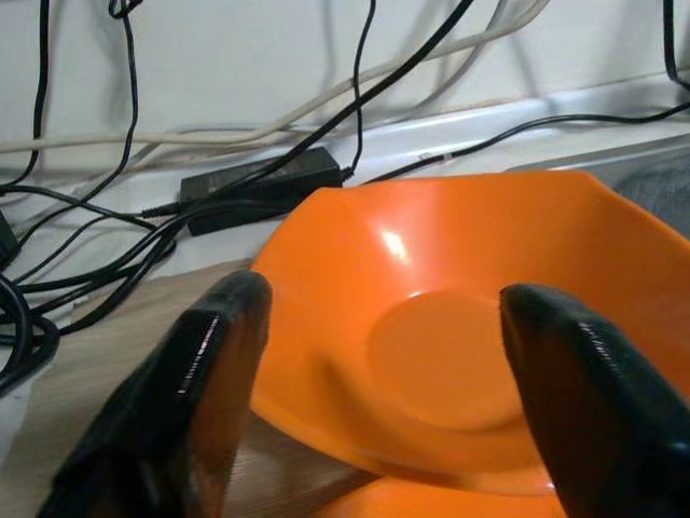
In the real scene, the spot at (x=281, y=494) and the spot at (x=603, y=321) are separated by 0.141 meters, point to point.
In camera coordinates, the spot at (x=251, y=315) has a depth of 0.087 meters.
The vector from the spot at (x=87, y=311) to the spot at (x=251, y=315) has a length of 0.240 meters.
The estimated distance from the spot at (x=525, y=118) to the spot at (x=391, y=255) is 0.260 meters.
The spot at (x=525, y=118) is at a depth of 0.420 meters.
